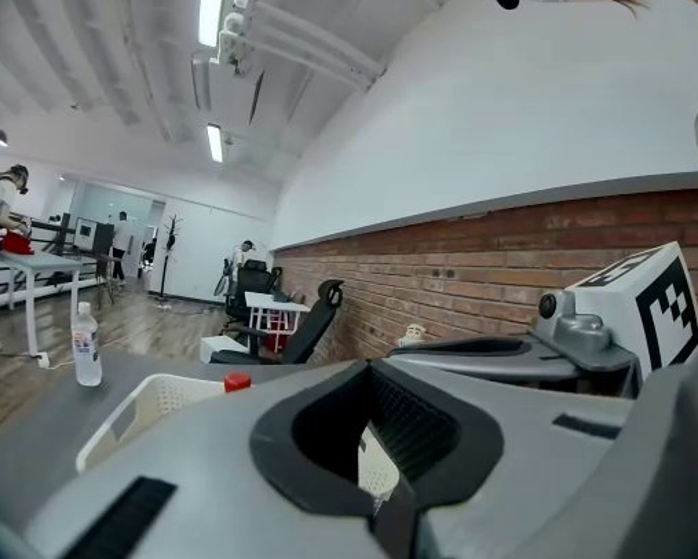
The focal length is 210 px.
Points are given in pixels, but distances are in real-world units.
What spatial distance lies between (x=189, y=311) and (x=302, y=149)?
350.8 centimetres

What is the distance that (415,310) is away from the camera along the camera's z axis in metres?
0.939

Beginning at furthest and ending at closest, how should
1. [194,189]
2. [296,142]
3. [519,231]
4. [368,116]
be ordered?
[194,189]
[296,142]
[368,116]
[519,231]

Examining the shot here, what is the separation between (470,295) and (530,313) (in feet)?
0.748

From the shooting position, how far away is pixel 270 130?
2.738 m

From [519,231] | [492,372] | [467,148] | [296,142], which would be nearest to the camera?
[492,372]

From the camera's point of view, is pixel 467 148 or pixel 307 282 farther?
pixel 307 282

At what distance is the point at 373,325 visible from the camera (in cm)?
119.1

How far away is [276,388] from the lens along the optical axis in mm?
80

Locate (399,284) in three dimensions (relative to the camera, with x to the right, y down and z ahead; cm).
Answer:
(26.0, 2.7, 104.6)

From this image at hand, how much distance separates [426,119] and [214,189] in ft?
15.807

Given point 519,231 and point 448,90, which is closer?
point 519,231

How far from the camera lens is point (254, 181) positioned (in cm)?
440.9

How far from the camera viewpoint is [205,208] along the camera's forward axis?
3.944m

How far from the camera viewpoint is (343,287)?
156.4 centimetres

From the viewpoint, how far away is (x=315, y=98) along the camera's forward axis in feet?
6.507

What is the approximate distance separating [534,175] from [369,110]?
1.427 metres

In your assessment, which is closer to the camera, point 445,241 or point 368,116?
point 445,241

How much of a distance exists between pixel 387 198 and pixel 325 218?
0.831 meters

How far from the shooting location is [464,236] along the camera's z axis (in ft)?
2.453

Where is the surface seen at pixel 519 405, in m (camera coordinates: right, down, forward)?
(0.055, 0.043, 0.051)

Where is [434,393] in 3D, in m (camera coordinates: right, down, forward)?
(0.031, 0.043, 0.071)

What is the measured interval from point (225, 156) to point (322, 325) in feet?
13.406
